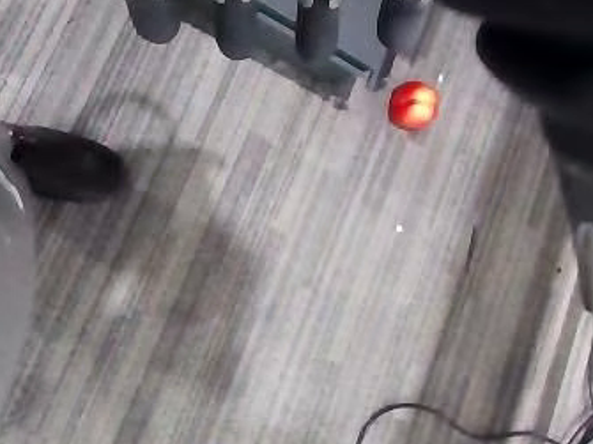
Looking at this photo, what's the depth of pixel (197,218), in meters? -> About 0.609m
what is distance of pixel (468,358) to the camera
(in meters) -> About 0.737m
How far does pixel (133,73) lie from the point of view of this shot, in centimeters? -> About 57.9cm
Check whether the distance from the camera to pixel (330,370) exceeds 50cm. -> Yes
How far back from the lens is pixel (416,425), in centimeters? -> About 71.2cm
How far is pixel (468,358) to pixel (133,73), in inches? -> About 21.9in
